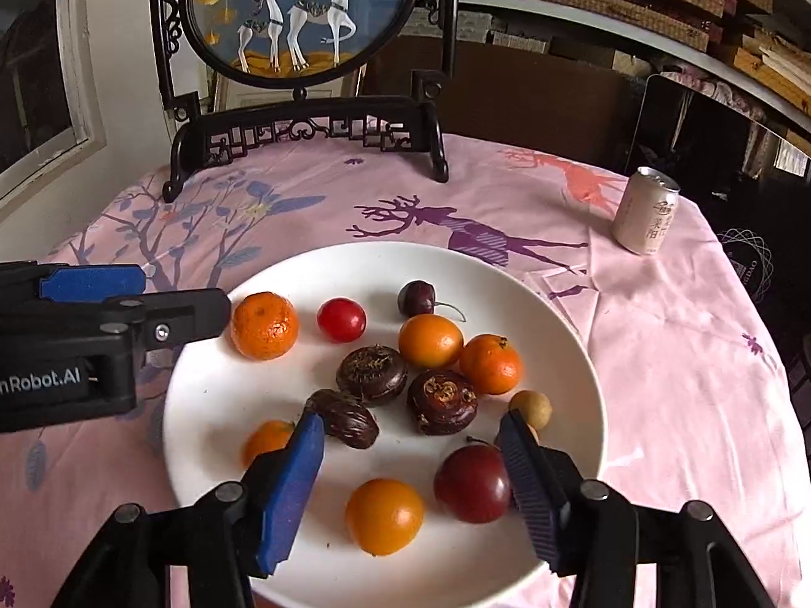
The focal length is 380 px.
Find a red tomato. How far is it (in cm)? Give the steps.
Position in the image: (341, 321)
Edges: (316, 320), (366, 320)
Apparent span = 366 - 316 = 50 px
Actual span ~ 3.3 cm
Depth = focal length * actual span / apparent span = 380 * 3.3 / 50 = 25.1 cm
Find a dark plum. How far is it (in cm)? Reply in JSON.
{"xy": [472, 484], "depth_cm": 16.0}
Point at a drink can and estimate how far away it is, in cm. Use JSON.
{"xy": [647, 210], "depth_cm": 33.7}
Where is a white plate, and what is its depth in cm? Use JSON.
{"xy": [567, 351], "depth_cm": 23.1}
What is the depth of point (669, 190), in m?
0.318
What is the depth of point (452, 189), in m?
0.443
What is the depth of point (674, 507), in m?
0.177
